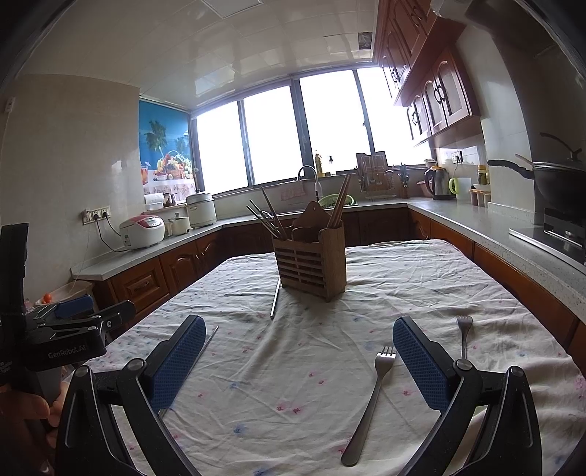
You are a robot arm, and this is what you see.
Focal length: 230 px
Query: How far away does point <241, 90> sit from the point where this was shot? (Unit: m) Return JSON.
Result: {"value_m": 2.06}
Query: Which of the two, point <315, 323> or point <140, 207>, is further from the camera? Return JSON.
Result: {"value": "point <140, 207>"}
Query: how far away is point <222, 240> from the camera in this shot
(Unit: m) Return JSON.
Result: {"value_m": 1.77}
